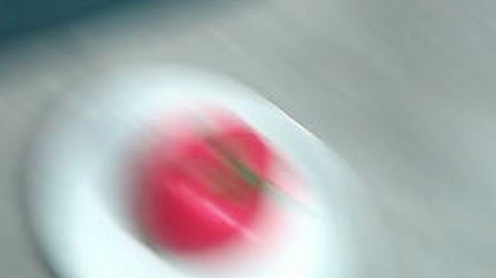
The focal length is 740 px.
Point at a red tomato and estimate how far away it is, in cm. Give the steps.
Pixel: (203, 177)
Opposite edges: (134, 204), (271, 170)
Size in the image = √((271 - 134)² + (204 - 170)²) = 141 px
Real size ≈ 7.4 cm
Depth = focal length × real size / size in the image = 740 × 7.4 / 141 = 38.8 cm
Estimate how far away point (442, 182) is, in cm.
51.0
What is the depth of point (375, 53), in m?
0.552
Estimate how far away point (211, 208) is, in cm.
37.1
